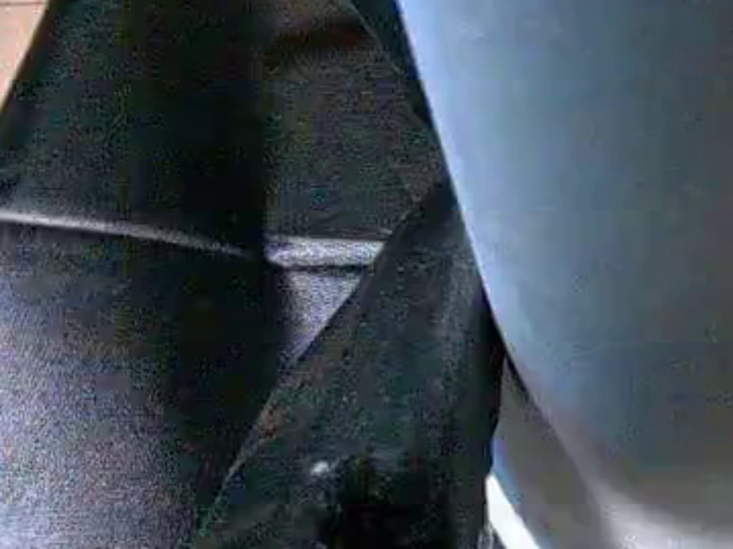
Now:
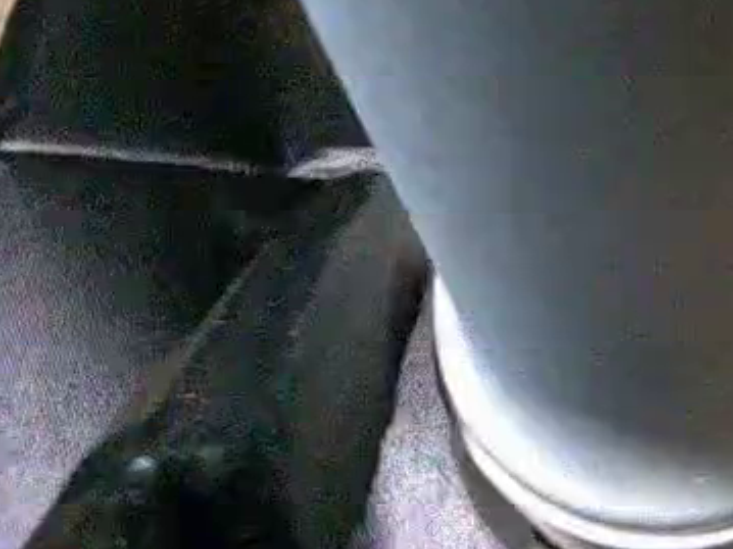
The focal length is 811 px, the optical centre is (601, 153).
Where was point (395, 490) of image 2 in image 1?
out of view
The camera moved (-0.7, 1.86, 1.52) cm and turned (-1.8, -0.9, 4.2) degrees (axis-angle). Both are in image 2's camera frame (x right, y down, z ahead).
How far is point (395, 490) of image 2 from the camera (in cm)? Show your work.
In image 1: out of view, so can't triangulate
Estimated depth ≈ 12.9 cm
